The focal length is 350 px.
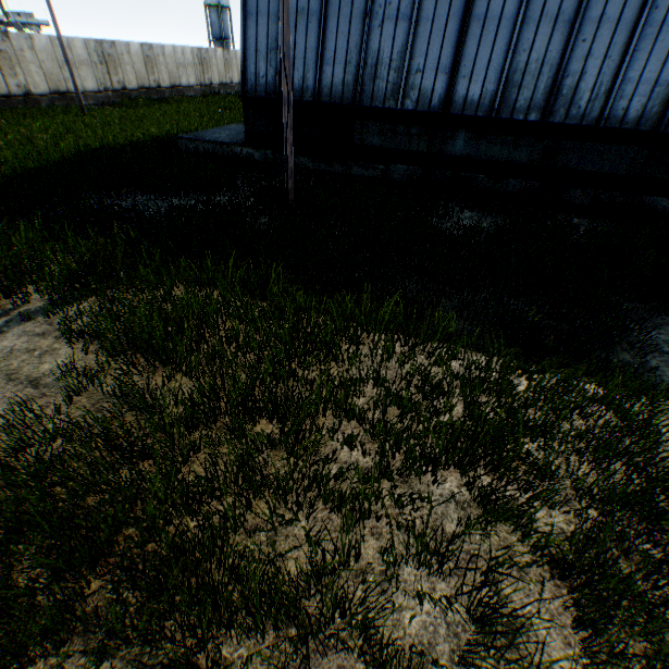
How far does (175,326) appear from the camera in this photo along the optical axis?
4.87 metres

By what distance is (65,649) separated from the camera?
219cm

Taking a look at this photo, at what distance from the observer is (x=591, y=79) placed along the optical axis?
9770 millimetres

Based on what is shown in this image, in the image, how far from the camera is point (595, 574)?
2874 mm

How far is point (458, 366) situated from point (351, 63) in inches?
442

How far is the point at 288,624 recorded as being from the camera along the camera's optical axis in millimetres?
2598

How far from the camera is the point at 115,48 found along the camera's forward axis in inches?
978

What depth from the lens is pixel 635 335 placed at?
17.6 ft

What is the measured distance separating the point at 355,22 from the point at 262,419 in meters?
12.7

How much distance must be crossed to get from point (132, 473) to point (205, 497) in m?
0.72

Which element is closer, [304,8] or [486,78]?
[486,78]

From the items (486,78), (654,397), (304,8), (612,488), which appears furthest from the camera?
(304,8)

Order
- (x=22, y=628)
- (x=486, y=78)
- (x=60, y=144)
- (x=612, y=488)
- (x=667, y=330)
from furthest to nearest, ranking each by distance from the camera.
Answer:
(x=60, y=144) → (x=486, y=78) → (x=667, y=330) → (x=612, y=488) → (x=22, y=628)

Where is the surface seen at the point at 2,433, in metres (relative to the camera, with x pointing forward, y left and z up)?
(3.74, 3.62, -1.08)

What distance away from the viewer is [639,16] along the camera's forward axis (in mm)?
9061

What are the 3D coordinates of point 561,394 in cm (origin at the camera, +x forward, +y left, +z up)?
(430, -279, -74)

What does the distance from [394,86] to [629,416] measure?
37.5 feet

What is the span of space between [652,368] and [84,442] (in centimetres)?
717

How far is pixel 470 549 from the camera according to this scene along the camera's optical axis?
3083mm

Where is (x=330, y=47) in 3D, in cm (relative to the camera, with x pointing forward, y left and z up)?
(1134, 15, 927)

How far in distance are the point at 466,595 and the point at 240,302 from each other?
4.75 m

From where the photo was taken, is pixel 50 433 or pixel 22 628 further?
pixel 50 433
